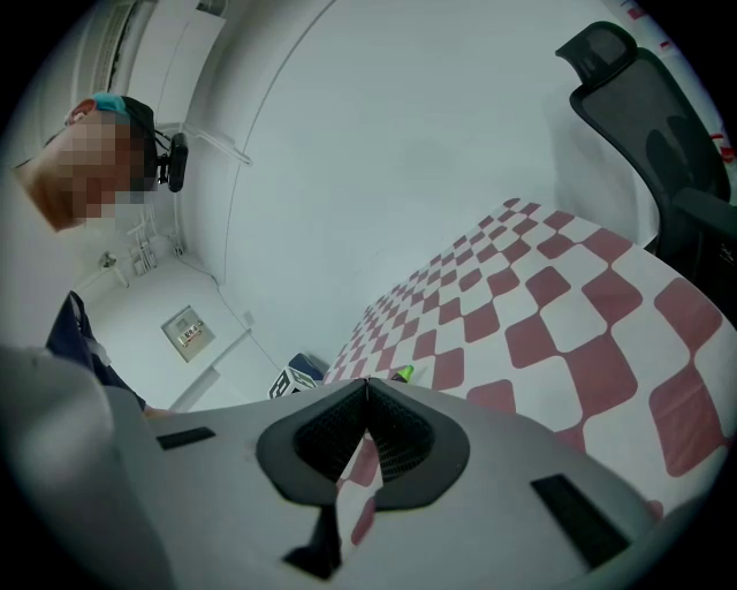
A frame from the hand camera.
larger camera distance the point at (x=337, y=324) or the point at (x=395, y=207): The point at (x=337, y=324).
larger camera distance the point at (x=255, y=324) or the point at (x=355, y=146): The point at (x=255, y=324).
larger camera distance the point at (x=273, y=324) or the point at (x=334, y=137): The point at (x=273, y=324).
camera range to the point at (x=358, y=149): 61.8 cm.
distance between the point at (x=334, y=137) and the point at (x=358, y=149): 12.9 cm.
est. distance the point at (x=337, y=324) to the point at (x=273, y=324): 74.8 cm.
